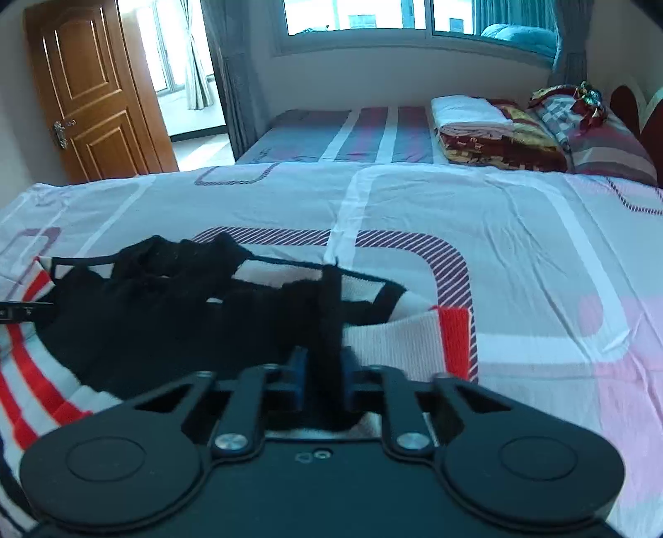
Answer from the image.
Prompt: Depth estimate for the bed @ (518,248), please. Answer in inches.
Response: About 9.2 in

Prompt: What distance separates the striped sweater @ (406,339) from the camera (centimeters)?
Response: About 17.0 cm

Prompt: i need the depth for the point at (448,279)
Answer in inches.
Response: About 8.6 in

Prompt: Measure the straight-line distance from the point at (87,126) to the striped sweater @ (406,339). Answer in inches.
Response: About 87.0 in

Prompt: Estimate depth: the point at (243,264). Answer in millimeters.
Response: About 241 mm

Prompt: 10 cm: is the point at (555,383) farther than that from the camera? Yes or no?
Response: Yes

